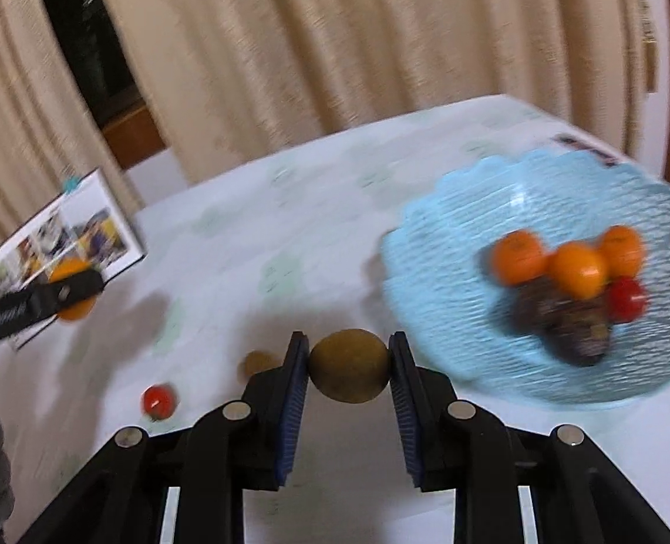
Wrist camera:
I want the one farther from the camera, pixel column 542, row 442 or pixel column 422, row 321. pixel column 422, row 321
I want the one farther from the camera, pixel column 303, row 220 or pixel column 199, row 128. pixel column 199, row 128
I want the one farther from the camera, pixel column 528, row 2 or pixel column 317, row 239. pixel column 528, row 2
what depth is pixel column 133, row 387 at roughly 27.2 centimetres
